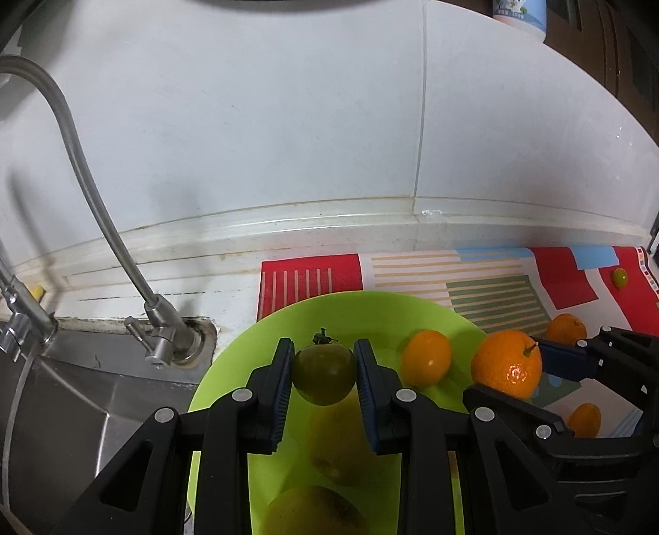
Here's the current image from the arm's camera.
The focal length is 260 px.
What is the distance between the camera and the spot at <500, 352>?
10.1 cm from the camera.
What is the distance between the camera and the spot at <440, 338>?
14.7 cm from the camera.
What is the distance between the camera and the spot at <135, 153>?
17.2 cm from the camera.
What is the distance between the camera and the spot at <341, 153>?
19.8 cm from the camera.
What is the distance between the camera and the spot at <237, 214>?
22.8 cm from the camera.
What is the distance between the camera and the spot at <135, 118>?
15.0 cm from the camera.
